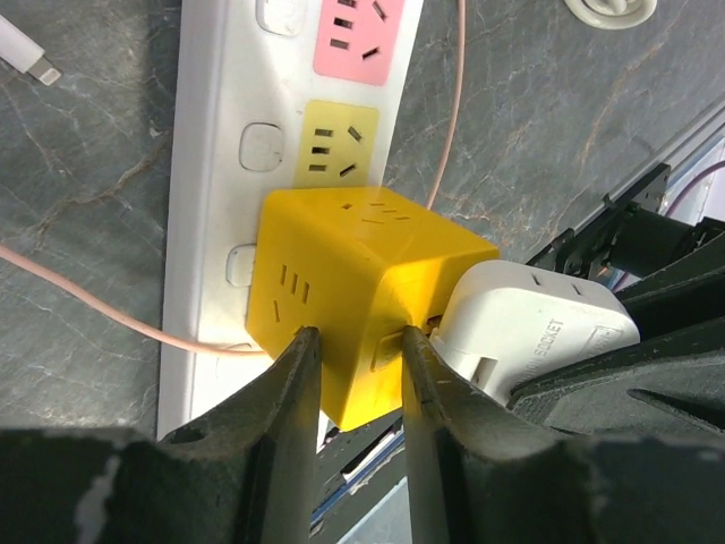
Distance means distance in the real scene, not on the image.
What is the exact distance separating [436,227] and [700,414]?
9.6 cm

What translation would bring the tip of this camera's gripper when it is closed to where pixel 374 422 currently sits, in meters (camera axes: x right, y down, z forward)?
(0.009, 0.085, 0.192)

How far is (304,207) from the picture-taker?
0.516 ft

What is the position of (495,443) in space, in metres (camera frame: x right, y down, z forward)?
(0.018, 0.024, 0.067)

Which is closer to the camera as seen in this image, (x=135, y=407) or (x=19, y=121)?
(x=19, y=121)

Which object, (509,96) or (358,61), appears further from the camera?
(509,96)

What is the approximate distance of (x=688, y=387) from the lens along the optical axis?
0.457ft

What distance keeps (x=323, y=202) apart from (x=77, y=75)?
8.1 cm

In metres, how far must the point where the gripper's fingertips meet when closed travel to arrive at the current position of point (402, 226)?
0.04

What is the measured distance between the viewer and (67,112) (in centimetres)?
14.5

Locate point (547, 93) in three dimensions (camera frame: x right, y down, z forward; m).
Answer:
(0.118, -0.114, 0.311)

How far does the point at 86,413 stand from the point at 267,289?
9.2cm

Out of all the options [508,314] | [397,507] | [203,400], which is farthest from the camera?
[397,507]

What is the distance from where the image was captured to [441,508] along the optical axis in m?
0.07

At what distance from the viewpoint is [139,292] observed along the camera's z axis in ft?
0.60

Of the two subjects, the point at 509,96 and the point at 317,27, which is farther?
the point at 509,96

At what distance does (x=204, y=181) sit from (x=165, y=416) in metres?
0.10

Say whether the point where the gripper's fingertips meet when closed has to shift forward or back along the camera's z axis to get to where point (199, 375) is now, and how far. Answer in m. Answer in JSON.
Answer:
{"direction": "forward", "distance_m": 0.031}

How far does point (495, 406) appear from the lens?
0.09m

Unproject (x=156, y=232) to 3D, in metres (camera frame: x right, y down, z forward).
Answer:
(-0.075, -0.014, 0.178)

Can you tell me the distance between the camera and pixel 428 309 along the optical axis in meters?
0.15

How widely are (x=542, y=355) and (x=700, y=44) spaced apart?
464 mm

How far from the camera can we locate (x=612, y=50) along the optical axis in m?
0.34

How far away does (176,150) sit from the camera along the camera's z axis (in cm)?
16.4

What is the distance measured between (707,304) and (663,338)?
0.95 inches

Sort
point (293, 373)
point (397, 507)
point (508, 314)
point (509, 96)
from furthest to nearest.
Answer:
1. point (397, 507)
2. point (509, 96)
3. point (508, 314)
4. point (293, 373)

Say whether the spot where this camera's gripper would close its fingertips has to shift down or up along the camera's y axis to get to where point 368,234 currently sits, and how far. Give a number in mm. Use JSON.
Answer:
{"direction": "up", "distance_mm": 31}
